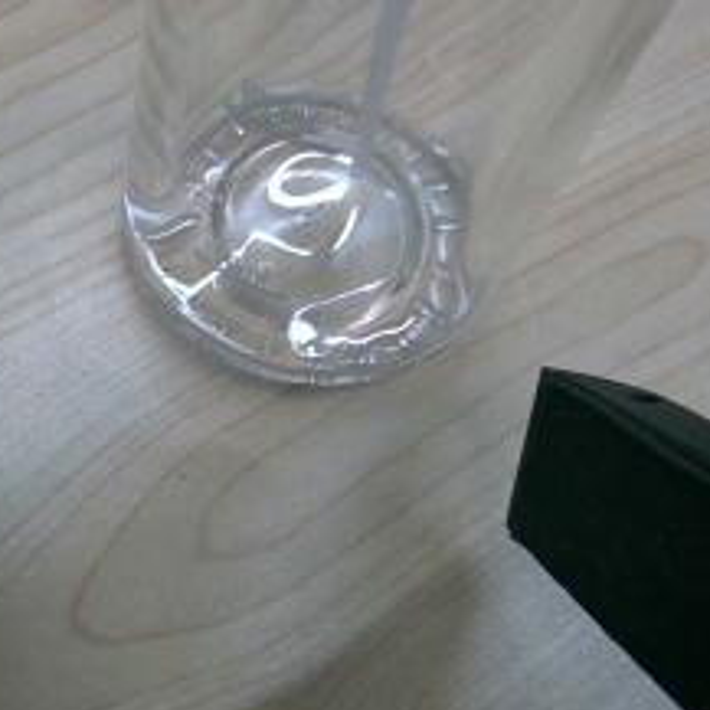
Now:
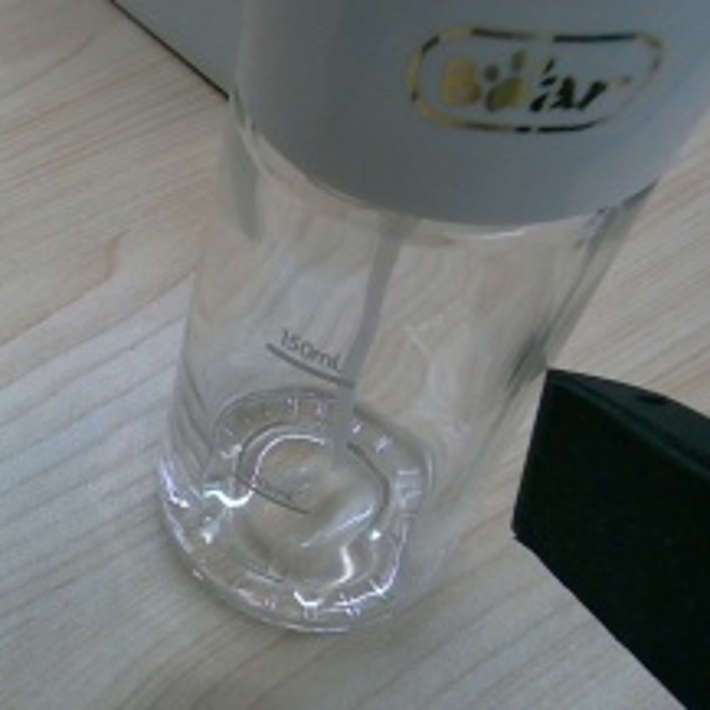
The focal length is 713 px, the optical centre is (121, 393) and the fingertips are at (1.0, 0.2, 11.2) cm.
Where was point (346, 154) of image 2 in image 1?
out of view
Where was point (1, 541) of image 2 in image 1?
out of view
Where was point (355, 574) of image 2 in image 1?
[374, 315]
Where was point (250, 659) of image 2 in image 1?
[238, 420]
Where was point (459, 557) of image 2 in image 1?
[502, 303]
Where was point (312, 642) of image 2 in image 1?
[317, 400]
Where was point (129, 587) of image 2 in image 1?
[84, 339]
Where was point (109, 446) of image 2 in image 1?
[60, 172]
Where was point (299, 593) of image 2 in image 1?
[301, 342]
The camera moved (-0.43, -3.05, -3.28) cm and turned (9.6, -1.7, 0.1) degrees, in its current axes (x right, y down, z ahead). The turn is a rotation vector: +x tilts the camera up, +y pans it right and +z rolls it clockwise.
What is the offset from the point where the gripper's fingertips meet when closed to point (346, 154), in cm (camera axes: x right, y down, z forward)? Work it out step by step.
In image 1: out of view, so can't triangulate
Estimated depth: about 8.2 cm
Right of the camera = (x - centre x) * depth / focal length = (346 - 121) * 8.2 / 713 = 2.6 cm
Down from the camera = (y - centre y) * depth / focal length = (154 - 393) * 8.2 / 713 = -2.7 cm
From the fingertips = (right, down, depth) - fingertips = (2.6, -2.7, 8.2) - (1.0, 0.2, 11.2) = (1.6, -2.9, -3.0) cm
Would closing now pinch that exact spot? no
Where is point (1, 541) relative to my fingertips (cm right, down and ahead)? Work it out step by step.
In image 1: out of view, so can't triangulate
Estimated depth: about 15.9 cm
Right of the camera = (x - centre x) * depth / focal length = (1 - 121) * 15.9 / 713 = -2.7 cm
Down from the camera = (y - centre y) * depth / focal length = (541 - 393) * 15.9 / 713 = 3.3 cm
From the fingertips = (right, down, depth) - fingertips = (-2.7, 3.3, 15.9) - (1.0, 0.2, 11.2) = (-3.7, 3.1, 4.7) cm
Would closing now pinch that exact spot? no
